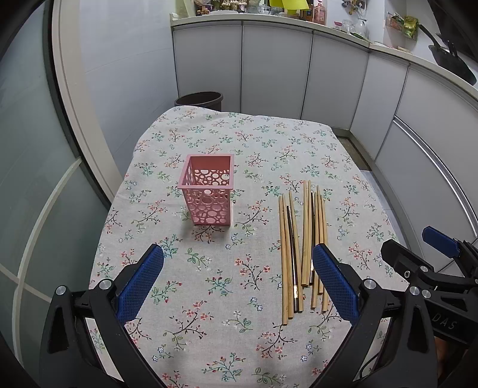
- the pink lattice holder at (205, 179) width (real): 0.072 metres
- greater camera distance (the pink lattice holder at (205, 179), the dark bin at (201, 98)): The dark bin
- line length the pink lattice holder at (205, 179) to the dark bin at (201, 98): 0.822 metres
